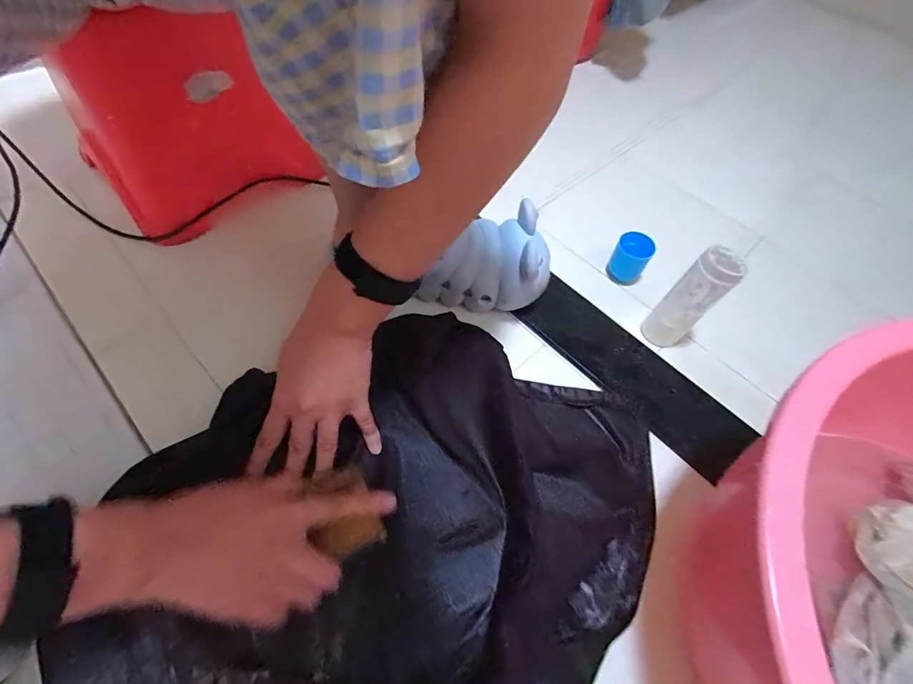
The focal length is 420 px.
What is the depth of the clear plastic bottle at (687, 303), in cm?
54.2
